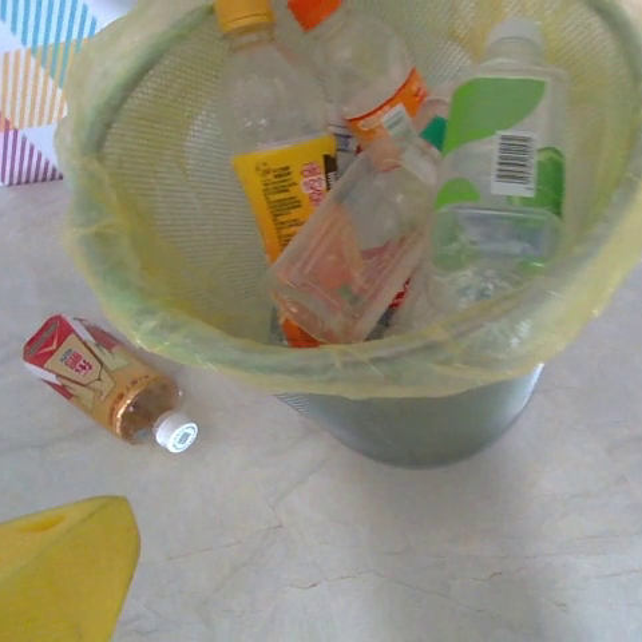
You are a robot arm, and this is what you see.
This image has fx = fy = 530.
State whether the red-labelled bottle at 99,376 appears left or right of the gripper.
left
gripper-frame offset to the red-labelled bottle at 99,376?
Left: 0.252 m / down: 0.168 m / forward: 0.314 m
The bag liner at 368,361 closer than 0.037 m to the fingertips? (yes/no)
No
